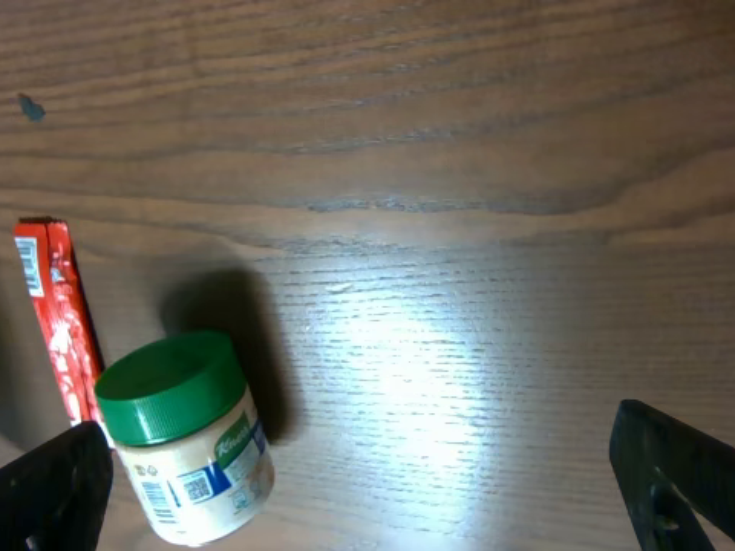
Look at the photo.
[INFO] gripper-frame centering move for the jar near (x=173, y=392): left 2.9 inches / down 2.5 inches
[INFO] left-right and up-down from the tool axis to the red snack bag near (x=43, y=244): left 6.5 inches / down 1.0 inches
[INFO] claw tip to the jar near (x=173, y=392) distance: 5.5 inches
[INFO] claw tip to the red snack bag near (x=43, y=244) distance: 9.6 inches
